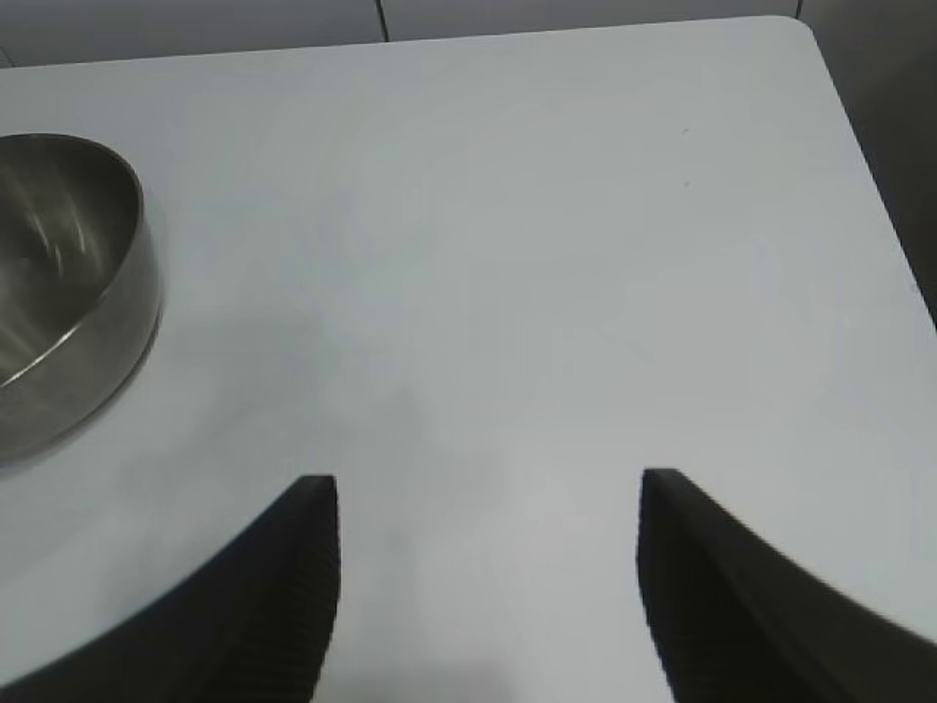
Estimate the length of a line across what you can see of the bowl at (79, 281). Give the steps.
True size ≈ 15.4 cm
Edge pixels: (79, 139), (79, 422)
Size in the image = 422 − 139 = 283 px
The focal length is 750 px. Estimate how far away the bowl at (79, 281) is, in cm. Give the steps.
Depth = focal length × true size / size in the image = 750 × 15.4 / 283 = 40.8 cm
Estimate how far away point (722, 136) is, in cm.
50.9
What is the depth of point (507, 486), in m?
0.346
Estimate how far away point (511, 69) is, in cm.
57.7
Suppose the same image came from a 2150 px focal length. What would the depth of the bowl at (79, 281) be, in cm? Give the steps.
Depth = focal length × true size / size in the image = 2150 × 15.4 / 283 = 117.0 cm
